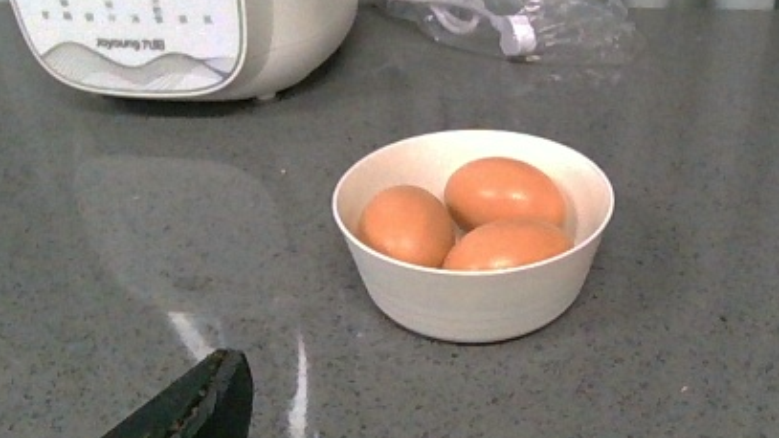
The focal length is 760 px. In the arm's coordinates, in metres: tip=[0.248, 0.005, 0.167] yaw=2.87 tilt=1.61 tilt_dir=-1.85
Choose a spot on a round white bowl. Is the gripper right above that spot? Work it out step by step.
Round white bowl: at (473, 287)
Where the gripper would land: below the image
Offset right in the image ≈ -0.015 m
Offset up in the image ≈ 0.158 m
Image right, in the arm's axes = (cos(yaw), sin(yaw)) = (cos(2.87), sin(2.87)) = (-0.963, 0.268)
Image up, in the arm's axes = (-sin(yaw), cos(yaw)) = (-0.268, -0.963)
Move = offset right × image right + offset up × image up = -0.015 × (-0.963, 0.268) + 0.158 × (-0.268, -0.963) = (-0.028, -0.156) m
New position = tip + move = (0.248, 0.005) + (-0.028, -0.156) = (0.220, -0.151) m
Distance to move = √((-0.028)² + (-0.156)²) = 0.158 m
Lined up (within 0.02 m)? 0.158 ≥ 0.02, so no
